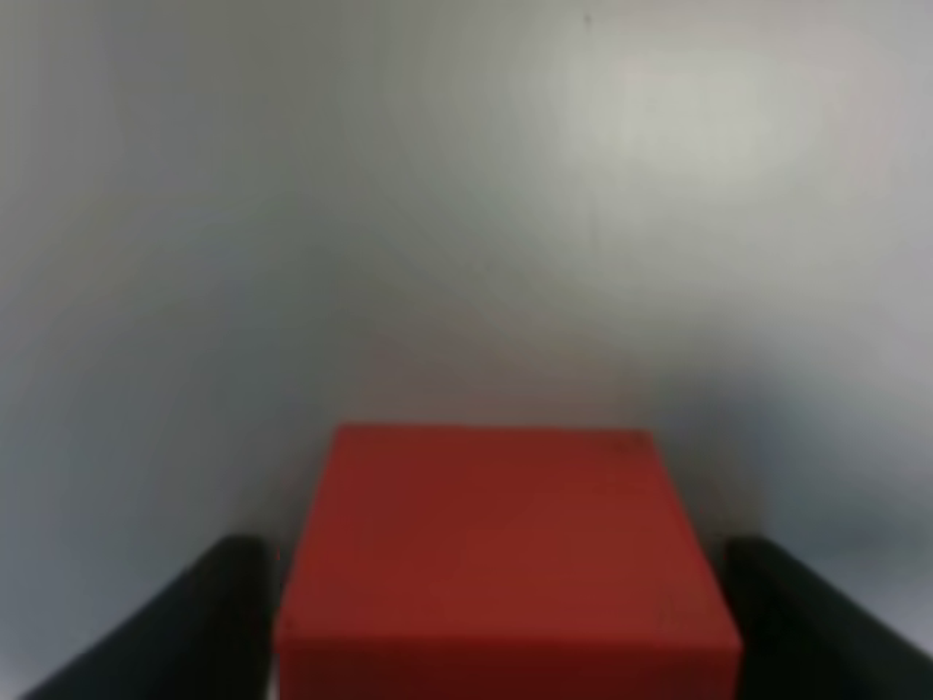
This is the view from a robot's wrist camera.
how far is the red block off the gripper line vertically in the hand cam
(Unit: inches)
Up by 0.7 in.
